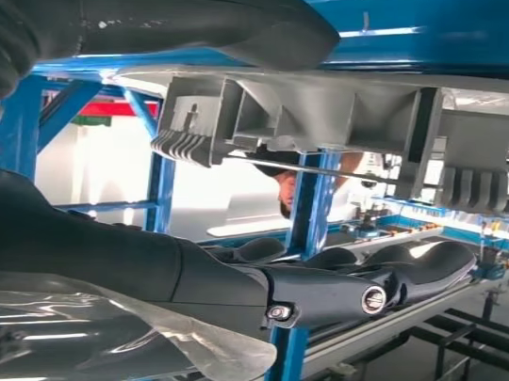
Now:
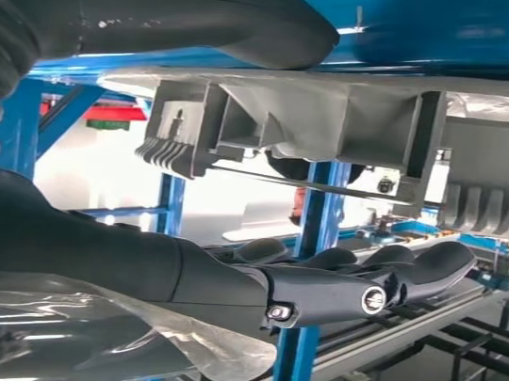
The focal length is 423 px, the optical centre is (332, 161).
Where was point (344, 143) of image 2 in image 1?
[351, 133]
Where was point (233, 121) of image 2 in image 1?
[247, 114]
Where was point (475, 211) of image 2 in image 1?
[468, 189]
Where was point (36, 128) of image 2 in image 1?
[37, 123]
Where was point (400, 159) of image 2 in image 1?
[401, 146]
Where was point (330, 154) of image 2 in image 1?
[338, 143]
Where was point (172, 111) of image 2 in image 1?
[186, 105]
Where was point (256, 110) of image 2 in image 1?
[270, 104]
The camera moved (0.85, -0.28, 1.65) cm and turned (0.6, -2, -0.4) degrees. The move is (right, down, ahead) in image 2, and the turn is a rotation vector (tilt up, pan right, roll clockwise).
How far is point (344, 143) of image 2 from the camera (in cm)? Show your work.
Same point in image 1: (351, 133)
Lens distortion: small
Corrected for the turn = (351, 133) rotated by (-0.6, 2, 0.4) degrees = (366, 138)
Parallax in x = 366 - 344 = 22 px
Pixels from centre = 366 - 332 = 34 px
Depth = (focal length * move right - pixels from centre * move ahead) / parallax = (423 * 0.85 - 34 * 1.65) / 22 = (359.55 - 56.1) / 22 = 303.45 / 22 = 13.8 cm
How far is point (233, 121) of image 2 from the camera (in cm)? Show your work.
Same point in image 1: (247, 114)
Lens distortion: small
Corrected for the turn = (247, 114) rotated by (-0.6, 2, 0.4) degrees = (263, 118)
Parallax in x = 263 - 233 = 30 px
Pixels from centre = 263 - 332 = -69 px
Depth = (focal length * move right - pixels from centre * move ahead) / parallax = (423 * 0.85 - (-69) * 1.65) / 30 = (359.55 - (-113.85)) / 30 = 473.4 / 30 = 15.8 cm
